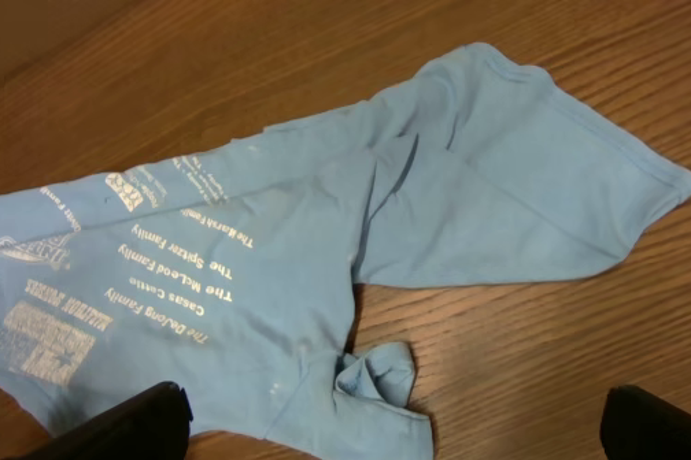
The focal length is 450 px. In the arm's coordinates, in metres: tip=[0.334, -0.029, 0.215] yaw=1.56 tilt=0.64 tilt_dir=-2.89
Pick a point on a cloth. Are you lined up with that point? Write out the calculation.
Cloth: at (166, 271)
Where the gripper would land if it went straight down: (458, 354)
Error right in the image ≈ -0.244 m
Error up in the image ≈ 0.062 m
Image right, in the arm's axes = (cos(yaw), sin(yaw)) = (cos(1.56), sin(1.56)) = (0.011, 1.000)
Image up, in the arm's axes = (-sin(yaw), cos(yaw)) = (-1.000, 0.011)
Move = error right × image right + error up × image up = -0.244 × (0.011, 1.000) + 0.062 × (-1.000, 0.011) = (-0.065, -0.243) m
Goal = tip + move = (0.334, -0.029) + (-0.065, -0.243) = (0.269, -0.272) m
Length of the move = √((-0.065)² + (-0.243)²) = 0.252 m
Lined up (within 0.02 m)? 0.252 ≥ 0.02, so no
